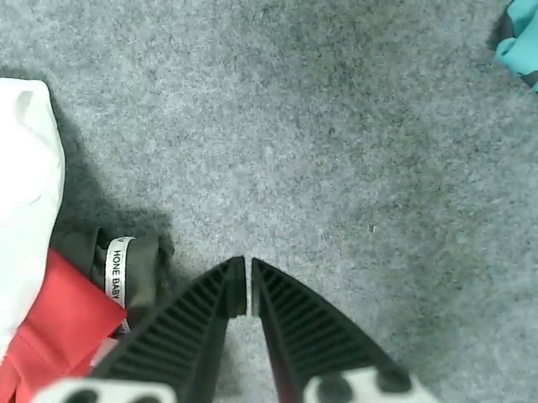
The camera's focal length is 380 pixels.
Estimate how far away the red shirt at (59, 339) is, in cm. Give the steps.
Actual span ≈ 3.3 cm
Endpoints: (21, 323), (94, 354)
Apparent span = √((94 - 21)² + (354 - 323)²) = 79 px
Depth = focal length × actual span / apparent span = 380 × 3.3 / 79 = 15.9 cm
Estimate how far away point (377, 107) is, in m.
0.190
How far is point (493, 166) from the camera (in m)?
0.202
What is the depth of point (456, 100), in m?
0.188
